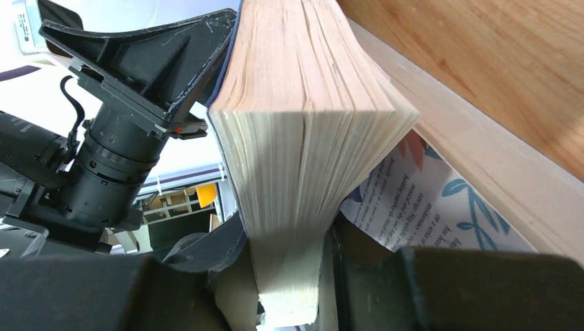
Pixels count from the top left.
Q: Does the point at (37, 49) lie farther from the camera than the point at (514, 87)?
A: Yes.
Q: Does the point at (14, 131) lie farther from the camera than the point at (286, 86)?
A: Yes.
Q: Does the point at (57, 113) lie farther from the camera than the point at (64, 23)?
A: Yes.
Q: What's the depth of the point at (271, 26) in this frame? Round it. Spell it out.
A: Nine centimetres.
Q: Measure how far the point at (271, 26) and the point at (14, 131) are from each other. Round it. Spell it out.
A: Twenty-three centimetres.
